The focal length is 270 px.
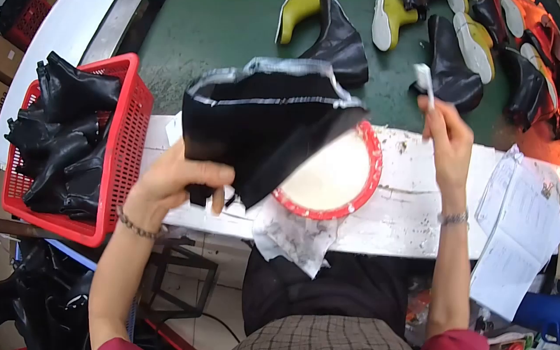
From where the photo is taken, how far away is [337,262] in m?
0.52

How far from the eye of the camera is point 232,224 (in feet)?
1.64

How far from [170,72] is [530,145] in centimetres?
96.8

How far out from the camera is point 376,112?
54.1cm

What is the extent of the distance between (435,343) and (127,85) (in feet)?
2.08

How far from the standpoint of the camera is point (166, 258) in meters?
1.23

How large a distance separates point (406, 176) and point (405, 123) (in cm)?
12.4

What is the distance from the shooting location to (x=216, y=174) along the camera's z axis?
263mm

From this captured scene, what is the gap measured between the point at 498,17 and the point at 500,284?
2.389ft

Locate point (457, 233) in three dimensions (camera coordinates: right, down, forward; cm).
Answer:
(25.9, 8.6, 32.6)

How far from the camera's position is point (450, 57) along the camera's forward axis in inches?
19.69

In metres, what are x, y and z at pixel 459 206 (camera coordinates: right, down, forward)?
(0.257, 0.046, 0.325)

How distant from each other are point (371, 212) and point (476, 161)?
260 millimetres

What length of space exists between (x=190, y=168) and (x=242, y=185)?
2.60 inches

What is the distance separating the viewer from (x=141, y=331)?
0.97 m

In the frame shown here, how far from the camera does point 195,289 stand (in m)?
1.20

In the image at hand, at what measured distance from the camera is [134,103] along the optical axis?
476 mm

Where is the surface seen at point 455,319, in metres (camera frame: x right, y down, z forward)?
(0.271, 0.223, 0.308)
